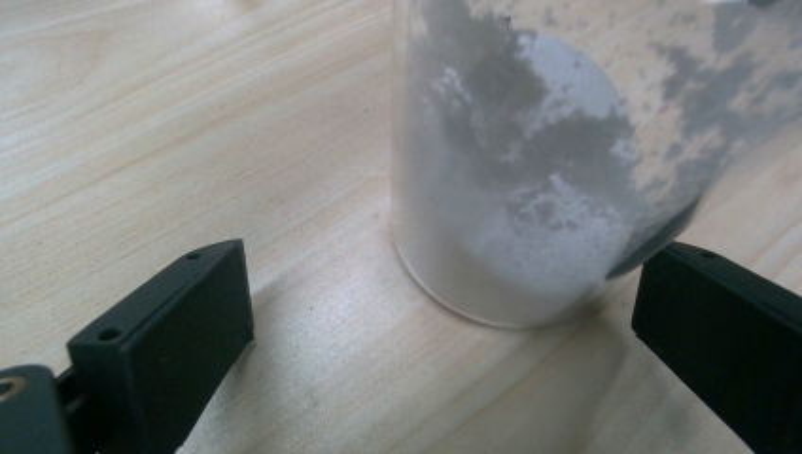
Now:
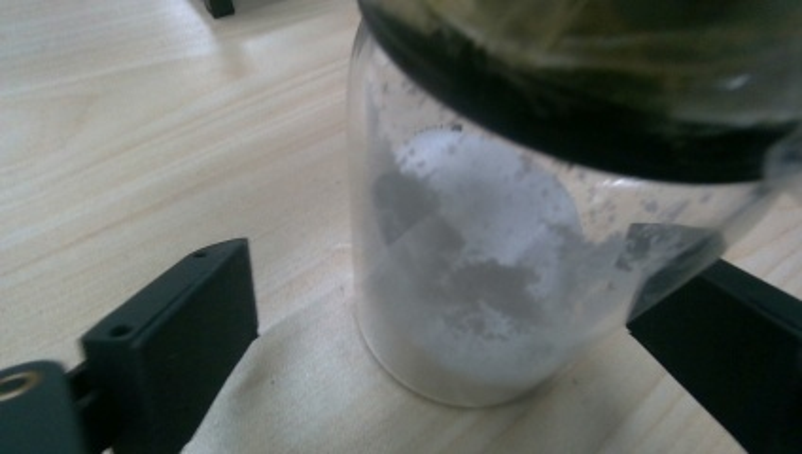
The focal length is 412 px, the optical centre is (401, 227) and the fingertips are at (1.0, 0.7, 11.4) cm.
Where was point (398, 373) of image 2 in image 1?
[441, 295]
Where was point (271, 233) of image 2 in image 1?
[300, 163]
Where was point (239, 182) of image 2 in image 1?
[263, 113]
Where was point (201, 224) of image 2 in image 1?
[228, 155]
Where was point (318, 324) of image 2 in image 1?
[354, 251]
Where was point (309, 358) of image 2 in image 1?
[346, 285]
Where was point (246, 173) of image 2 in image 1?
[270, 104]
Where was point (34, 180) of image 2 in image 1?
[57, 119]
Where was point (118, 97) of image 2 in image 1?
[132, 32]
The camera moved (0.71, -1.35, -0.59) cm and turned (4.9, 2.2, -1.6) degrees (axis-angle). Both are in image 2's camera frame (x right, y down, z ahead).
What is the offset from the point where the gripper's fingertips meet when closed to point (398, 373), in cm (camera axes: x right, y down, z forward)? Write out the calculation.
Match in image 1: (441, 295)
Lens distortion: small
Without the rotation = (441, 295) rotated by (-4.9, -2.2, 1.6) degrees = (423, 332)
Disparity in y = 332 - 373 = -41 px
Pixels from centre = 332 - 227 = 105 px
Depth = (focal length * move down - pixels from centre * move ahead) / disparity = (412 * (-1.35) - 105 * (-0.59)) / (-41) = (-556.2 - (-61.95)) / (-41) = -494.25 / (-41) = 12.1 cm
Right of the camera = (x - centre x) * depth / focal length = (398 - 401) * 12.1 / 412 = -0.1 cm
Down from the camera = (y - centre y) * depth / focal length = (373 - 227) * 12.1 / 412 = 4.3 cm
Offset = (right, down, depth) - fingertips = (-0.1, 4.3, 12.1) - (1.0, 0.7, 11.4) = (-1.1, 3.6, 0.7) cm
If I closed now, would that point be between the fingertips? no
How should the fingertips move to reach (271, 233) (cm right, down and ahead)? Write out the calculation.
Match in image 1: (300, 163)
Lens distortion: small
Without the rotation = (300, 163) rotated by (-4.9, -2.2, 1.6) degrees = (285, 195)
Disparity in y = 195 - 233 = -38 px
Pixels from centre = 195 - 227 = -32 px
Depth = (focal length * move down - pixels from centre * move ahead) / disparity = (412 * (-1.35) - (-32) * (-0.59)) / (-38) = (-556.2 - 18.88) / (-38) = -575.08 / (-38) = 15.1 cm
Right of the camera = (x - centre x) * depth / focal length = (271 - 401) * 15.1 / 412 = -4.8 cm
Down from the camera = (y - centre y) * depth / focal length = (233 - 227) * 15.1 / 412 = 0.2 cm
Offset = (right, down, depth) - fingertips = (-4.8, 0.2, 15.1) - (1.0, 0.7, 11.4) = (-5.8, -0.5, 3.7) cm
If I closed now, would that point be between the fingertips? no
